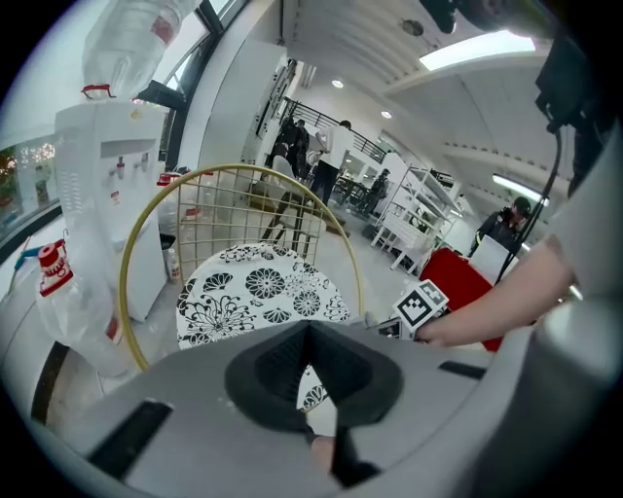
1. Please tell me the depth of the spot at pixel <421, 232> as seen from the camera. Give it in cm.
200.2cm
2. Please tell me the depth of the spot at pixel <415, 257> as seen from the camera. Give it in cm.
248.4cm
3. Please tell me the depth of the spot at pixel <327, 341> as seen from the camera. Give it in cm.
8.2cm
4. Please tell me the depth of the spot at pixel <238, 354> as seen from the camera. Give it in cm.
5.7cm
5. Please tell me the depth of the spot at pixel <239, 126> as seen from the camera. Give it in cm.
101.4cm
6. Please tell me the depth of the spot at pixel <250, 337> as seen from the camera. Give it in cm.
7.3cm
